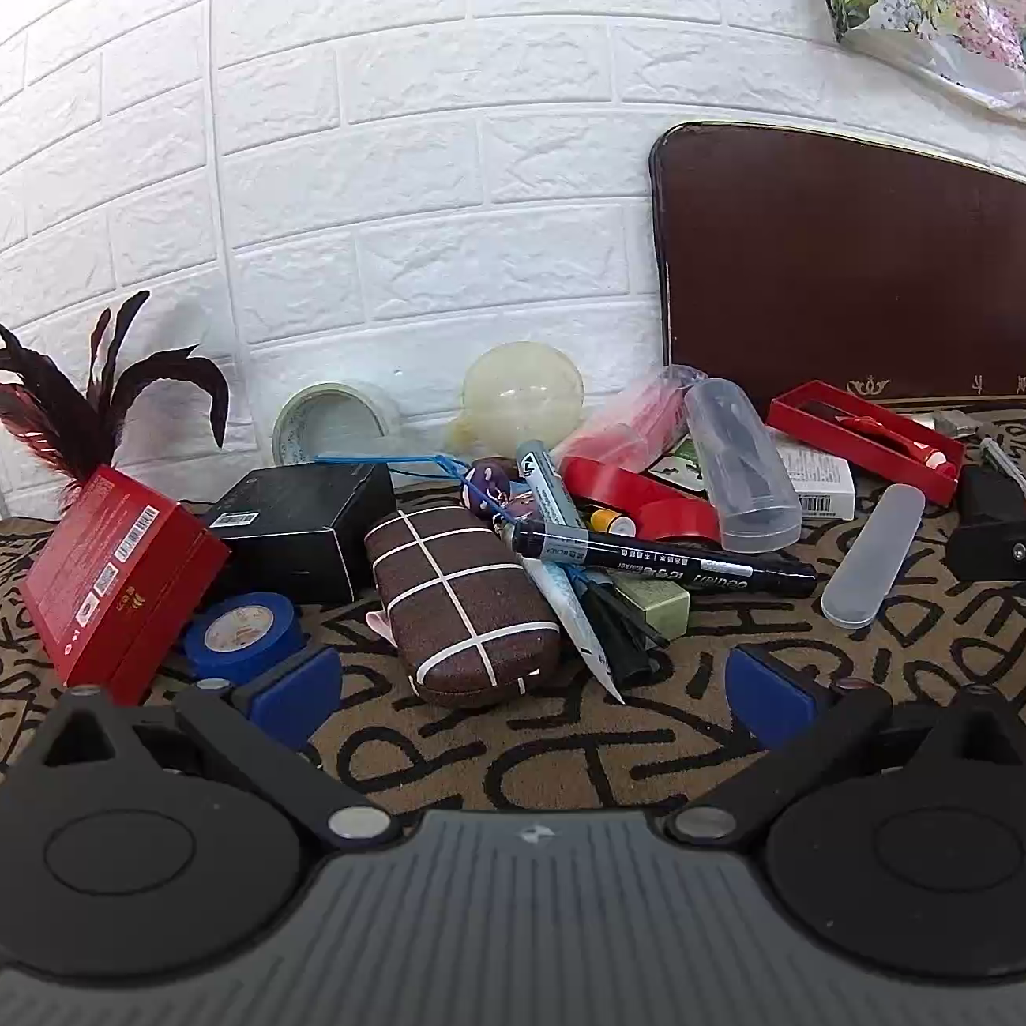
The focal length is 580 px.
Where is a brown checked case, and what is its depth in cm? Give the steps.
Location: (465, 599)
Edge pixels: (391, 633), (527, 575)
Size in the image = √((527 - 391)² + (633 - 575)²) = 148 px
Real size ≈ 5.6 cm
Depth = focal length × real size / size in the image = 580 × 5.6 / 148 = 21.9 cm
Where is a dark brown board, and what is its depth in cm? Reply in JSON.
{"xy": [906, 268], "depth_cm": 38.4}
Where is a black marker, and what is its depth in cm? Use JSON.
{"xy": [663, 559], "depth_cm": 23.0}
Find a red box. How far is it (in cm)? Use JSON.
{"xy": [122, 573], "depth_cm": 20.3}
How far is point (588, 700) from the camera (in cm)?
20.6
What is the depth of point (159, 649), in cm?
21.5
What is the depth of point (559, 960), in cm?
3.8
